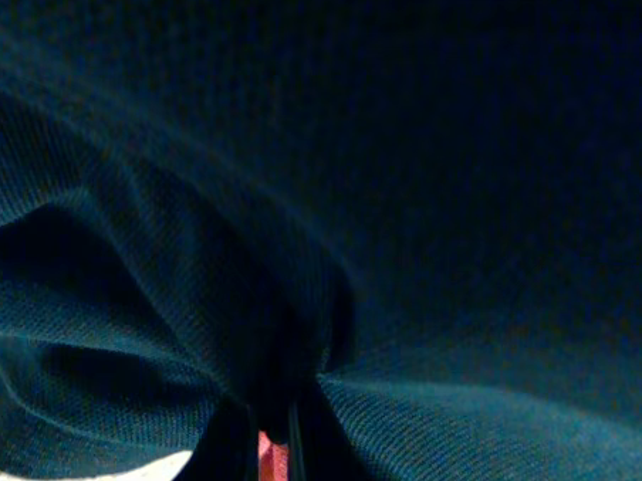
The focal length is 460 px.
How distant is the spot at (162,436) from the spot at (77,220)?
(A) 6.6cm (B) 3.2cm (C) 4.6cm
A
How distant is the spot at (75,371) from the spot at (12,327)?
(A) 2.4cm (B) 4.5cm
A
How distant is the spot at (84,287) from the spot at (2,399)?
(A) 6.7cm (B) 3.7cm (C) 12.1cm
A
